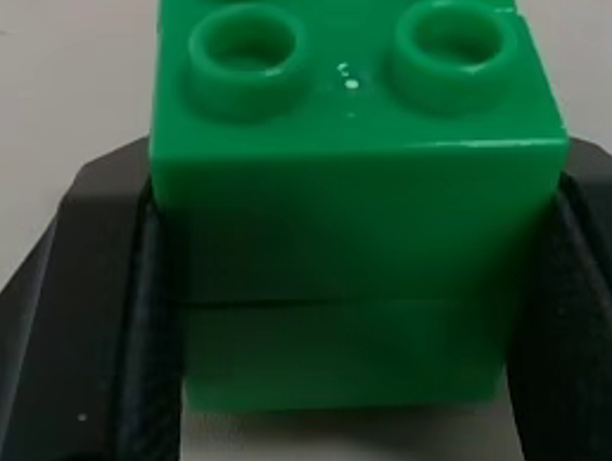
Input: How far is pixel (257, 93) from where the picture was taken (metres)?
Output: 0.074
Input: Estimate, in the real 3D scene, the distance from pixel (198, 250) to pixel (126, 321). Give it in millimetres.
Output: 15
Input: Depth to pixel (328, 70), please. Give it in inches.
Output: 3.1
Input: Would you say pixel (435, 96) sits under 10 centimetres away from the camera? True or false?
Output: true
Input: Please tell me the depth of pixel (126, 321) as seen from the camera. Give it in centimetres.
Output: 6.7
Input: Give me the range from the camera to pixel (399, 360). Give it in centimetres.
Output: 9.4
